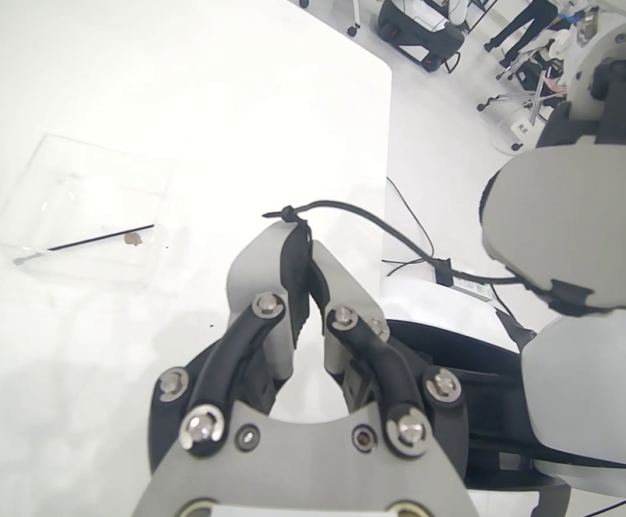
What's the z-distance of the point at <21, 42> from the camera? Around 23.8 centimetres
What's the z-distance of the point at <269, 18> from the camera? Around 44.5 centimetres
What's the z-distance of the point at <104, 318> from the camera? Around 19.6 centimetres
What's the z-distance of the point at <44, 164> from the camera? Around 21.3 centimetres
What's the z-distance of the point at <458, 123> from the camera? Around 208.2 centimetres
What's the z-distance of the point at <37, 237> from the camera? Around 19.4 centimetres
